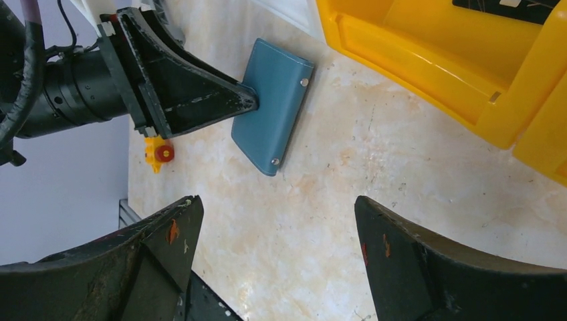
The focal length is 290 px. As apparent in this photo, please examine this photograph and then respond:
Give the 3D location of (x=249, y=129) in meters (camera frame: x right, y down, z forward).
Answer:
(-0.033, -0.032, 0.279)

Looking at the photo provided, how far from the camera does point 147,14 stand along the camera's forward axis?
249 mm

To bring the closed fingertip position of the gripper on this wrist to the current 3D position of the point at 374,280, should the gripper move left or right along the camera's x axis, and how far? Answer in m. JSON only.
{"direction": "right", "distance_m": 0.041}

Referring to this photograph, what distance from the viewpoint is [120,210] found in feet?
2.336

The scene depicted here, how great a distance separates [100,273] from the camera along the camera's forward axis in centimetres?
6.7

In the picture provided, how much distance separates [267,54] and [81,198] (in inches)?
24.87

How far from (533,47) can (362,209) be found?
8.5 cm

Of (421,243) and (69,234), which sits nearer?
(421,243)

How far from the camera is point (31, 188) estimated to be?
59.4cm

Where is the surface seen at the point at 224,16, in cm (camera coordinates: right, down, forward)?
(-6.9, -17.3, 34.0)

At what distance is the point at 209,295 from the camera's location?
0.385 metres

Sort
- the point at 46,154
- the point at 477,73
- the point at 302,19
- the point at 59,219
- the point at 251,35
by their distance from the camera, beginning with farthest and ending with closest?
the point at 59,219 → the point at 46,154 → the point at 251,35 → the point at 302,19 → the point at 477,73

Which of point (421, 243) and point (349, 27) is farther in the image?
point (349, 27)

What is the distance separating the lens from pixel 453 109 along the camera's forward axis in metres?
0.134

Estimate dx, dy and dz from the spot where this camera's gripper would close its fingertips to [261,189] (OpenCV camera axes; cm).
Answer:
(-1.9, 0.7, 14.8)

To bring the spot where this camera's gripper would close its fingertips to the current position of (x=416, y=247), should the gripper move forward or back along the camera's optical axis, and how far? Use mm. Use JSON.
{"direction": "back", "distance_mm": 66}

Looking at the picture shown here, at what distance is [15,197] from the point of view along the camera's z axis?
57.9cm

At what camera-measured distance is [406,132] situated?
0.606 ft

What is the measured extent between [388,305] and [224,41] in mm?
326

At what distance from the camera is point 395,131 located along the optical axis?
0.190 meters

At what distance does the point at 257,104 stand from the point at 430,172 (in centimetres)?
15.5

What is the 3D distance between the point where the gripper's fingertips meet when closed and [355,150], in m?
0.091

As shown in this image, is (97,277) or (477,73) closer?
(97,277)

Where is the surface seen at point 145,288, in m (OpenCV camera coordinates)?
(-0.043, 0.039, 0.088)

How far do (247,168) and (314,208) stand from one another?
102mm

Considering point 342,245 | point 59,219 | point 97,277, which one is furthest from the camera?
point 59,219

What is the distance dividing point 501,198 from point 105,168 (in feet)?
2.467
